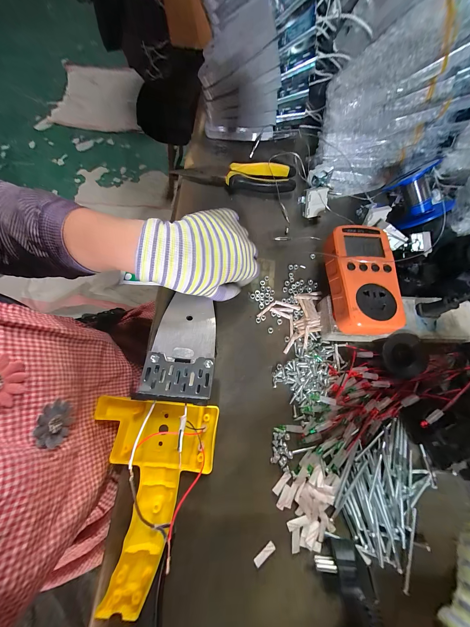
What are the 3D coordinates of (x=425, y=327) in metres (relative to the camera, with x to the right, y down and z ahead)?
(0.229, 0.016, 0.248)

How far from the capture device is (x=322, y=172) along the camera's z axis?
31.4 centimetres

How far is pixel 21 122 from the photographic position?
1.272 metres

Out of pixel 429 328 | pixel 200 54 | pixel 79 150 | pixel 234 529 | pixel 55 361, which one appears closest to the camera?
pixel 55 361

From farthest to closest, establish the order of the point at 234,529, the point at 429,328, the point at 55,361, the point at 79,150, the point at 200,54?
the point at 79,150, the point at 200,54, the point at 429,328, the point at 234,529, the point at 55,361

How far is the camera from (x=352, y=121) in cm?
28.0

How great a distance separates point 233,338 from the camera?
0.267 m

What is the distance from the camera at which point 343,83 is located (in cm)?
25.4

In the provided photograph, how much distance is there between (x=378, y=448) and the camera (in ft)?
0.766

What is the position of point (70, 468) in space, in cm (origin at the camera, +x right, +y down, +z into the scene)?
(-14.2, 13.4, 18.0)

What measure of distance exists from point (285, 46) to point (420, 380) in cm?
44.2

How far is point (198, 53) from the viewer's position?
41.9cm

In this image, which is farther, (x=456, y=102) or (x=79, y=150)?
(x=79, y=150)

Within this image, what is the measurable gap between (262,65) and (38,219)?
0.347 metres

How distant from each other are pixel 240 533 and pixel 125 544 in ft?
0.361

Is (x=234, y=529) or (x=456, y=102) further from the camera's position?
(x=456, y=102)

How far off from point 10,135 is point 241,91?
5.914ft

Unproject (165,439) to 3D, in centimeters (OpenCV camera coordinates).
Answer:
(-7.7, 14.0, 22.9)

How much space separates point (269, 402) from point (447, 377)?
21.5cm

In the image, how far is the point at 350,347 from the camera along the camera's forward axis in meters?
0.267

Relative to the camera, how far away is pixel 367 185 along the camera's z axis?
0.334 metres

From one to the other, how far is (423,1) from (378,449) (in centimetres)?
47.3

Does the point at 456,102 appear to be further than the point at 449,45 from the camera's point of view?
Yes
